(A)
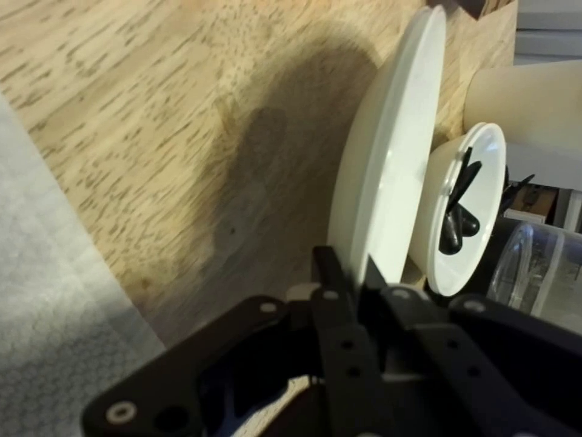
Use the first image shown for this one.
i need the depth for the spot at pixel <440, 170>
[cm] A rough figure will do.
30
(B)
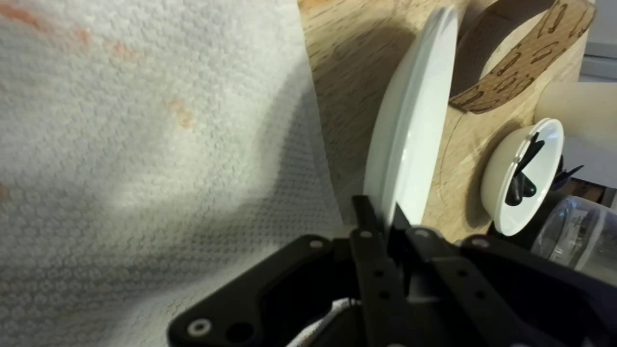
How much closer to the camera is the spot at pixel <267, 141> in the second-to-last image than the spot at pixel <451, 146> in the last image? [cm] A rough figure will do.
13
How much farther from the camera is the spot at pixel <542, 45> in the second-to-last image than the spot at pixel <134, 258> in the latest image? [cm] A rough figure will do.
107
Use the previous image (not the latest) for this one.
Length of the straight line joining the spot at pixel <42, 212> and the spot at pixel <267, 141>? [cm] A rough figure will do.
10
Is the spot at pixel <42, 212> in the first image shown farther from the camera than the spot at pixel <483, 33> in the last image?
No.
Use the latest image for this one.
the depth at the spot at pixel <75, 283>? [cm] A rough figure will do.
14
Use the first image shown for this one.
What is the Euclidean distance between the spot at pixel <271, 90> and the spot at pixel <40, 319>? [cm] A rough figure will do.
13
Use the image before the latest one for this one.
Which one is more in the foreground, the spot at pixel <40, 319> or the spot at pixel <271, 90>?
spot at pixel <40, 319>
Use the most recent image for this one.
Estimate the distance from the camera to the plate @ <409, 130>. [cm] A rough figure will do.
15
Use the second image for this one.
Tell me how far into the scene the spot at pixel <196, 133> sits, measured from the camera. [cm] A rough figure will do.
15
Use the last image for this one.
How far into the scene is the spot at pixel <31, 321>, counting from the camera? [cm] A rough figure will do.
14
